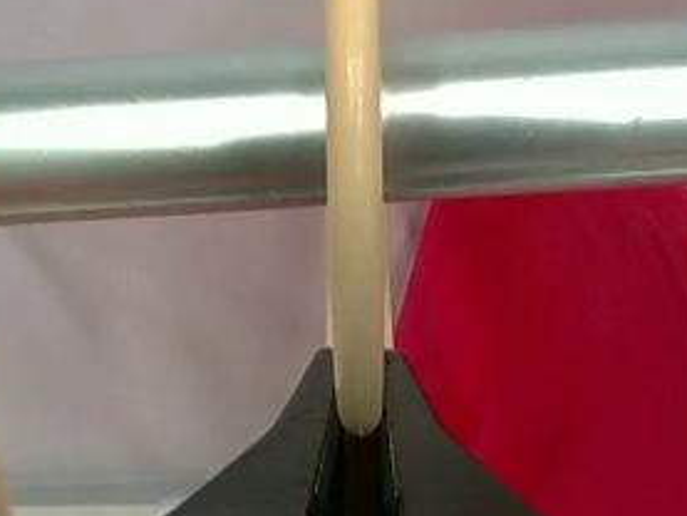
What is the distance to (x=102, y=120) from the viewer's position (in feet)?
0.411

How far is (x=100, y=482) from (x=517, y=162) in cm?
58.1

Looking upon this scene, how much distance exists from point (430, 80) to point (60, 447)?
0.548 m

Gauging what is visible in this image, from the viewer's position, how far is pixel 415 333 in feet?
1.419

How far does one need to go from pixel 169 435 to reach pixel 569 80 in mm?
515

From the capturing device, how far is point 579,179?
132 mm

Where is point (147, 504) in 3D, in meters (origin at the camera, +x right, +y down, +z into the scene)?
(-0.132, 0.167, 0.660)

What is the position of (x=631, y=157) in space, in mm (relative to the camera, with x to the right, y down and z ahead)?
(38, -13, 128)

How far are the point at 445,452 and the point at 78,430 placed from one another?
0.537 metres

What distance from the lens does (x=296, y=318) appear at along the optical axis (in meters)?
0.506

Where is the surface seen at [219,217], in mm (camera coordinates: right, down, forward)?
(-57, -19, 450)

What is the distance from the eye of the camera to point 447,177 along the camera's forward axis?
12.9 centimetres

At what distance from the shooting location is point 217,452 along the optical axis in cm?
62.0

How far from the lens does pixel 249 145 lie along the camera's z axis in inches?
4.94

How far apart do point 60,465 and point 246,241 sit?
0.266 m

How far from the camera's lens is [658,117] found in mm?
125

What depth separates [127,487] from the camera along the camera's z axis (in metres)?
0.658

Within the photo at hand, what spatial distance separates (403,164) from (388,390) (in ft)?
0.097
